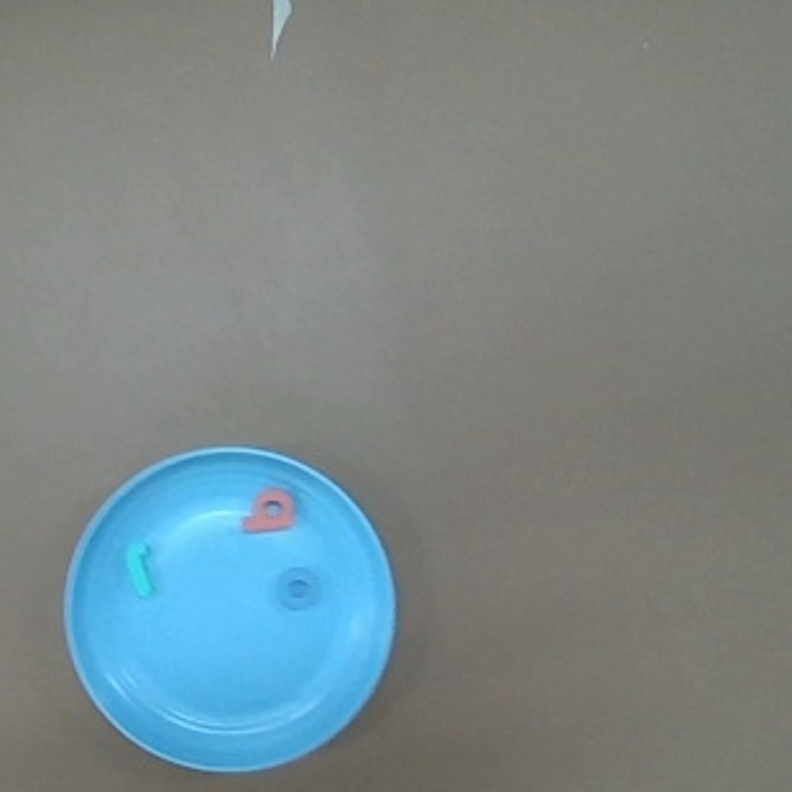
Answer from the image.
Question: From this photo, how wide is the blue plate?
[A] 35.4 cm
[B] 19.9 cm
Answer: [B] 19.9 cm

Question: distance camera the blue plate
[A] 31.1 cm
[B] 61.9 cm
Answer: [B] 61.9 cm

